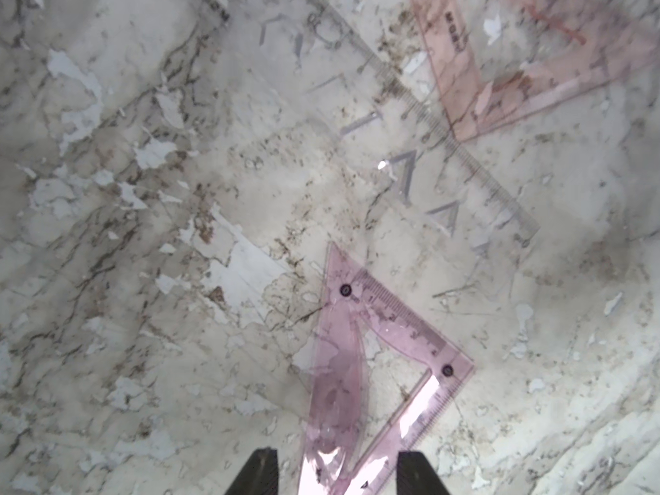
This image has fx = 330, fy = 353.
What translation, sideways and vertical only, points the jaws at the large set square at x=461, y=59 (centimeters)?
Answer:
4.3 to the right, then 10.1 up
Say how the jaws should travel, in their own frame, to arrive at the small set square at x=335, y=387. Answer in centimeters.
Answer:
0.0 to the left, then 0.2 up, then 2.7 forward
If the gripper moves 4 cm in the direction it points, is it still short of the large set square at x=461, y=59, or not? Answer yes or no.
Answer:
Yes
